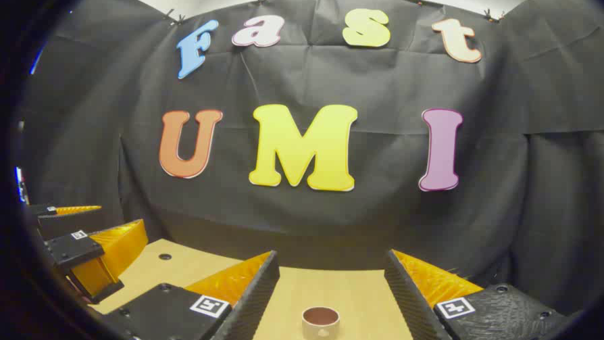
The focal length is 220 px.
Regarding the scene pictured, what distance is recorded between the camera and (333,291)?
56.2cm

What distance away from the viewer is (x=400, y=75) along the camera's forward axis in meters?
0.685

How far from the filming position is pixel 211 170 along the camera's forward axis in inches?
29.87

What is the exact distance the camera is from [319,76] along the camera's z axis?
2.424ft

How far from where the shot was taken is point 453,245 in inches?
24.79

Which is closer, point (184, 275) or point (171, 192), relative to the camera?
point (184, 275)

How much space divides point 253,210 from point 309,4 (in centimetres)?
109.3

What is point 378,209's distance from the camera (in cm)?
67.1

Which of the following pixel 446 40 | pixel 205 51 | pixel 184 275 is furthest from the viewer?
pixel 205 51

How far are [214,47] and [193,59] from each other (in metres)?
0.122

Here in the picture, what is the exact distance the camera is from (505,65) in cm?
54.0

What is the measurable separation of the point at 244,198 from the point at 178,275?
1.325 ft

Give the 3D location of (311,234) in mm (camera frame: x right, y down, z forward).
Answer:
(28, 253, 714)

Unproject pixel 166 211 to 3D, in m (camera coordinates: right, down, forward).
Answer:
(-0.582, 0.200, 0.773)

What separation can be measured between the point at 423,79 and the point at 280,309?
0.990 metres

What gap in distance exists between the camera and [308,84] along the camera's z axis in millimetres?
742

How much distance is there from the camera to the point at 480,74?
58.8cm

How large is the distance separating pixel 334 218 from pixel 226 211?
0.386 metres

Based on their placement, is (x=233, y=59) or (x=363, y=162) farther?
(x=233, y=59)

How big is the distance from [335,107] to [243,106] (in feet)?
1.130

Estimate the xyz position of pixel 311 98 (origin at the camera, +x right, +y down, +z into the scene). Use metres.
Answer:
(0.029, -0.288, 0.733)

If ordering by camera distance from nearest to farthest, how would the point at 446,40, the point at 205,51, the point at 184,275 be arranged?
the point at 184,275 < the point at 446,40 < the point at 205,51
